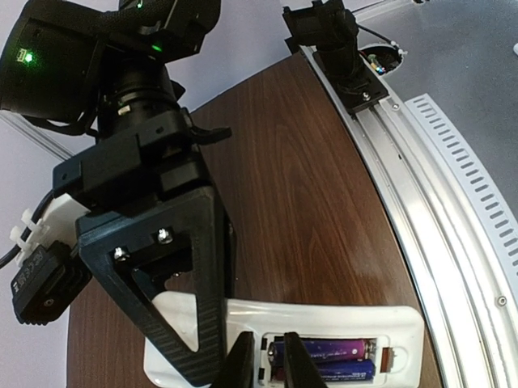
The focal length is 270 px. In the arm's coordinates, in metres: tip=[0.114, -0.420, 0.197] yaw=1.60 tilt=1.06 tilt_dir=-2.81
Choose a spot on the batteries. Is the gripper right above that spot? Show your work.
Batteries: pixel (331, 356)
Spot straight below the gripper: (280, 343)
Gap right in the picture ≈ 0.018 m
Gap up in the picture ≈ -0.007 m
Picture right, in the arm's axes = (cos(yaw), sin(yaw)) = (cos(1.60), sin(1.60)) = (-0.029, 1.000)
Picture up, in the arm's axes = (-sin(yaw), cos(yaw)) = (-1.000, -0.029)
Move = gap right × picture right + gap up × picture up = 0.018 × (-0.029, 1.000) + (-0.007) × (-1.000, -0.029) = (0.006, 0.018) m
Goal = tip + move = (0.114, -0.420) + (0.006, 0.018) = (0.120, -0.402) m
Distance to move = √(0.006² + 0.018²) = 0.019 m
Lined up (within 0.02 m)? 0.019 < 0.02, so yes
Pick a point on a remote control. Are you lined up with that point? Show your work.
Remote control: pixel (324, 317)
Spot straight below the gripper: (280, 343)
Gap right in the picture ≈ 0.016 m
Gap up in the picture ≈ 0.011 m
Picture right, in the arm's axes = (cos(yaw), sin(yaw)) = (cos(1.60), sin(1.60)) = (-0.029, 1.000)
Picture up, in the arm's axes = (-sin(yaw), cos(yaw)) = (-1.000, -0.029)
Move = gap right × picture right + gap up × picture up = 0.016 × (-0.029, 1.000) + 0.011 × (-1.000, -0.029) = (-0.011, 0.016) m
Goal = tip + move = (0.114, -0.420) + (-0.011, 0.016) = (0.103, -0.404) m
Distance to move = √((-0.011)² + 0.016²) = 0.019 m
Lined up (within 0.02 m)? 0.019 < 0.02, so yes
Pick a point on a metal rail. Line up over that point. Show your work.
Metal rail: pixel (437, 186)
Spot straight below the gripper: (280, 343)
Gap right in the picture ≈ 0.114 m
Gap up in the picture ≈ 0.151 m
Picture right, in the arm's axes = (cos(yaw), sin(yaw)) = (cos(1.60), sin(1.60)) = (-0.029, 1.000)
Picture up, in the arm's axes = (-sin(yaw), cos(yaw)) = (-1.000, -0.029)
Move = gap right × picture right + gap up × picture up = 0.114 × (-0.029, 1.000) + 0.151 × (-1.000, -0.029) = (-0.154, 0.110) m
Goal = tip + move = (0.114, -0.420) + (-0.154, 0.110) = (-0.040, -0.310) m
Distance to move = √((-0.154)² + 0.110²) = 0.189 m
Lined up already (within 0.02 m)? 0.189 ≥ 0.02, so no
